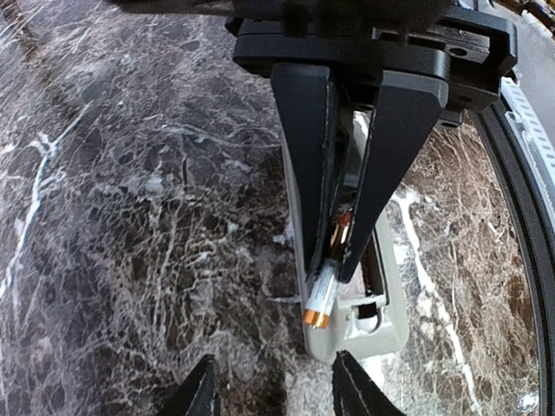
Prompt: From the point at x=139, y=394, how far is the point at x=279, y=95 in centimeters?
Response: roughly 14.1 centimetres

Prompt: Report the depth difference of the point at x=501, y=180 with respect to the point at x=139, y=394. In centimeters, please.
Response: Around 7.3 centimetres deeper.

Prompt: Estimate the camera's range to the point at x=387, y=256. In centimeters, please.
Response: The point at x=387, y=256 sits about 13.1 centimetres away.

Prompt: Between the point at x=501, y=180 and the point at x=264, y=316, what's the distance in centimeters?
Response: About 20.5 centimetres, straight-line.

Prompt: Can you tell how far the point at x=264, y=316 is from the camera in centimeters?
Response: I'd estimate 13.4 centimetres.

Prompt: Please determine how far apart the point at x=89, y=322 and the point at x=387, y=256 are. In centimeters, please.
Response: Roughly 15.0 centimetres in a straight line.

